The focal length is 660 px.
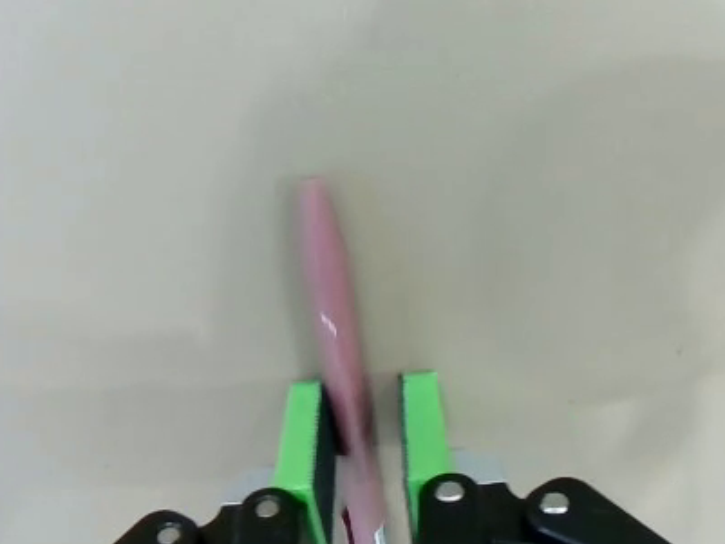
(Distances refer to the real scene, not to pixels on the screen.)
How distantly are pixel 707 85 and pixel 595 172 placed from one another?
31 mm

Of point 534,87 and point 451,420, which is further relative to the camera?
point 451,420

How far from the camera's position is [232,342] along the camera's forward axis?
0.15 metres

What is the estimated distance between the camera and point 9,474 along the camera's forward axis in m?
0.18

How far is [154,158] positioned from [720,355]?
0.477ft

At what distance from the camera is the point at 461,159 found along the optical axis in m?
0.13

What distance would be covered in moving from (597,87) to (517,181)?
0.03m

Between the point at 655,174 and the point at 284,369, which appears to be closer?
the point at 655,174

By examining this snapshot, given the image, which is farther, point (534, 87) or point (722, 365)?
point (722, 365)

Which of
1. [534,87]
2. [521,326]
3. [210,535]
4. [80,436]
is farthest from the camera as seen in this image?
[80,436]

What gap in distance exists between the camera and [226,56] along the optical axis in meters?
0.12

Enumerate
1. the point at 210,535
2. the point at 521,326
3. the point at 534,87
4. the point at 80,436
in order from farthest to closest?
the point at 80,436 → the point at 521,326 → the point at 534,87 → the point at 210,535

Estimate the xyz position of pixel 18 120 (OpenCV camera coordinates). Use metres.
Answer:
(-0.078, -0.034, 0.131)

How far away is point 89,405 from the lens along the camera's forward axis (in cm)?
16.6

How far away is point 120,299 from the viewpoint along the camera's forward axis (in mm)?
151

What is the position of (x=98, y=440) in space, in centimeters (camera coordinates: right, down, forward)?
(-7.4, 4.8, 17.2)

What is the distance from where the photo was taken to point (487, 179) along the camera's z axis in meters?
0.13

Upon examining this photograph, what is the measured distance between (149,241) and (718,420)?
156 mm

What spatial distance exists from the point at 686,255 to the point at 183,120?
116 millimetres

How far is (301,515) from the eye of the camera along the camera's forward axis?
106 millimetres

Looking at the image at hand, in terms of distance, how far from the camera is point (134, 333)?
0.15 meters

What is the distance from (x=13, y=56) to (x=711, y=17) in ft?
0.49

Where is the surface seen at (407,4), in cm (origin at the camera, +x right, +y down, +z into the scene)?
(0.9, -5.1, 11.8)
